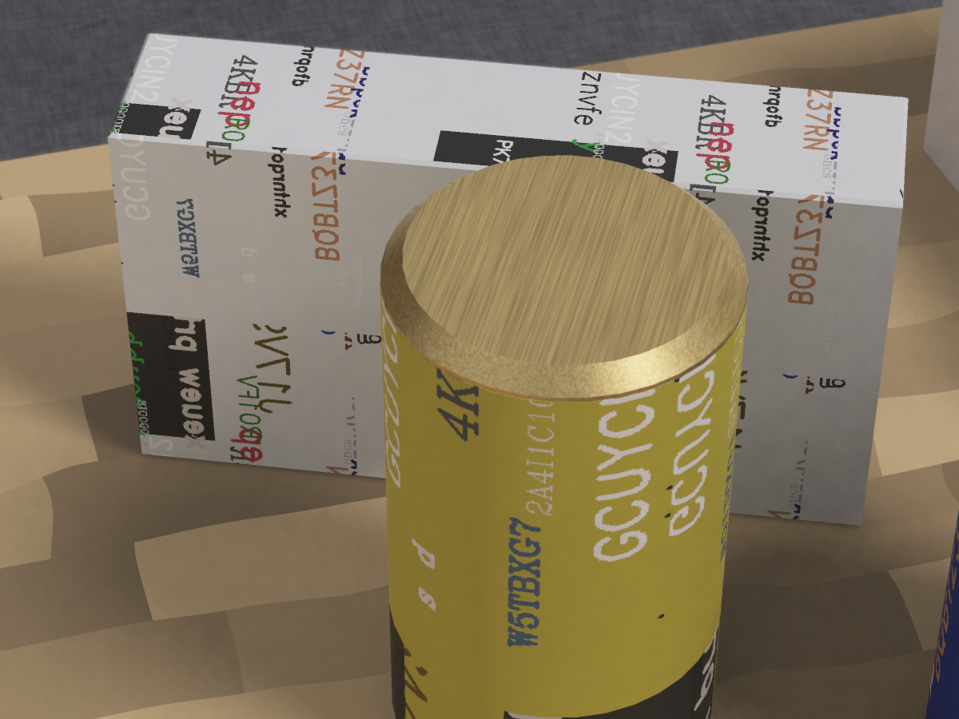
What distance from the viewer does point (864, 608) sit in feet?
2.014

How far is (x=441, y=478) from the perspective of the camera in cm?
51.5

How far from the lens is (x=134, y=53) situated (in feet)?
6.825

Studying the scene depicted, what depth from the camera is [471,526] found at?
1.697 ft

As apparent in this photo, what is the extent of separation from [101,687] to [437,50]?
4.971 feet

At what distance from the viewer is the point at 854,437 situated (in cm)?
61.4

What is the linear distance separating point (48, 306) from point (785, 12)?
4.889 feet

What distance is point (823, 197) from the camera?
57.2 cm

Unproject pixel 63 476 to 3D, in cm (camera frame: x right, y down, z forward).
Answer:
(-9.3, 2.6, 64.3)

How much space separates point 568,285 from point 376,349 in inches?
4.62

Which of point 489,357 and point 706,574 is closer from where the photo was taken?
point 489,357

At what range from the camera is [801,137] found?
0.586 m

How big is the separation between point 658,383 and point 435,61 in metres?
0.137

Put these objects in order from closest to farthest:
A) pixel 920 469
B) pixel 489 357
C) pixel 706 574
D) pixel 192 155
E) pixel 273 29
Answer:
pixel 489 357 → pixel 706 574 → pixel 192 155 → pixel 920 469 → pixel 273 29

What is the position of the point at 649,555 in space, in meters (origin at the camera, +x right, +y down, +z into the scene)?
(0.031, 0.036, 0.522)

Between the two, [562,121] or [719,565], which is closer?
[719,565]

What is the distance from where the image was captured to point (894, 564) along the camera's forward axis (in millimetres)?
624

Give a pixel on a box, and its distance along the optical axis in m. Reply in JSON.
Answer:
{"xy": [357, 140], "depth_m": 0.585}
